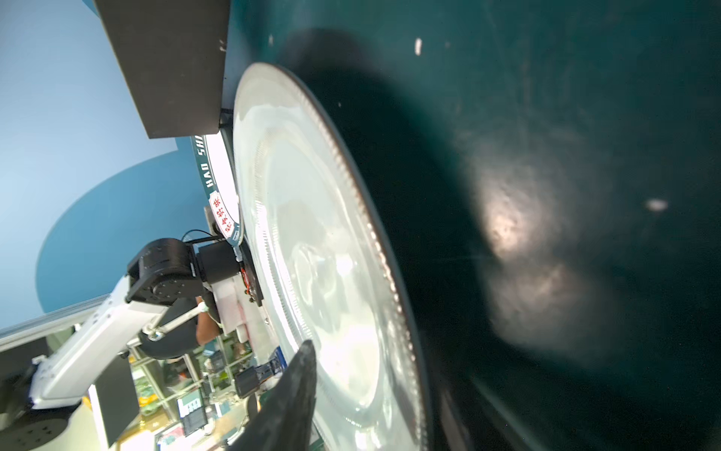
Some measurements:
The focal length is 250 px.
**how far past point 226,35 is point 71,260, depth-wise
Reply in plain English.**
Roughly 43.9 cm farther from the camera.

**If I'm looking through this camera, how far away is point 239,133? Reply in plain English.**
15.9 cm or so.

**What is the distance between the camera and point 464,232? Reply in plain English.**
7.2 cm.

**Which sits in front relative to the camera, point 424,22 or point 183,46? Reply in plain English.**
Point 424,22 sits closer.

